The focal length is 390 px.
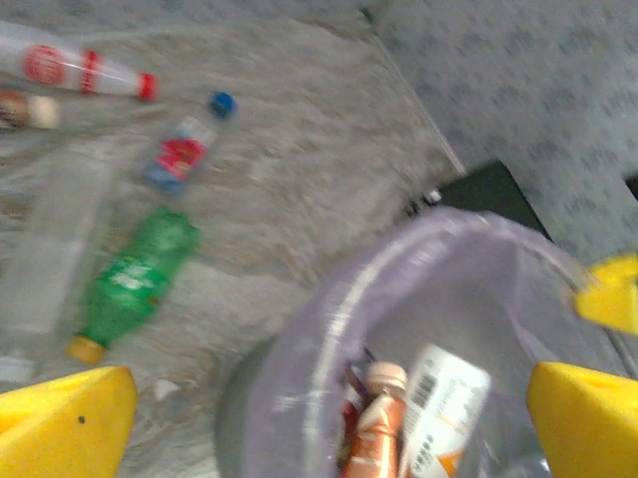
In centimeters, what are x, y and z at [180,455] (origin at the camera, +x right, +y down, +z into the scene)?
(-13.6, 20.6, 36.9)

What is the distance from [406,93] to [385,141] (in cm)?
14.1

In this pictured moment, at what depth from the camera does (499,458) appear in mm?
331

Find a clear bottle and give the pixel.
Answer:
(50, 250)

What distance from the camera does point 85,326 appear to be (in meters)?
0.34

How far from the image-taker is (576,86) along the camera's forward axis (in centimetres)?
60.1

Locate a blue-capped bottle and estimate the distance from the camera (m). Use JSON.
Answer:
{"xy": [181, 151], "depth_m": 0.420}

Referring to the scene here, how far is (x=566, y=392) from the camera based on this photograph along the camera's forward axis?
0.08 m

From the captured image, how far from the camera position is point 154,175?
404mm

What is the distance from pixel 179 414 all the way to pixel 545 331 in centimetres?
33.7

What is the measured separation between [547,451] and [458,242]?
15.1 cm

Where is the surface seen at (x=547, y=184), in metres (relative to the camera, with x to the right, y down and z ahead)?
(0.398, -0.098, 0.690)

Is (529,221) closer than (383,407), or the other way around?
(383,407)

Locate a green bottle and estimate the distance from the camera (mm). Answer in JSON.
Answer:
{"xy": [135, 280], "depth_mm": 347}

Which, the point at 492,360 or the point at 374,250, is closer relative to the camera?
the point at 374,250

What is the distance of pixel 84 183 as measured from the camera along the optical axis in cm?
36.4

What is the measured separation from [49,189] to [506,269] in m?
0.39

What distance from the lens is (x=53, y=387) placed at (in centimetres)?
7.9

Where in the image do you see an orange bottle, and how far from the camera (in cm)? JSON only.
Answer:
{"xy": [379, 429], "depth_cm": 29.4}

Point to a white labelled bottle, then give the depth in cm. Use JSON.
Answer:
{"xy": [444, 403], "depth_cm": 31.4}

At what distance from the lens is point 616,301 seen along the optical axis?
0.819 ft

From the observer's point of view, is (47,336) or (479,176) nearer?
(47,336)
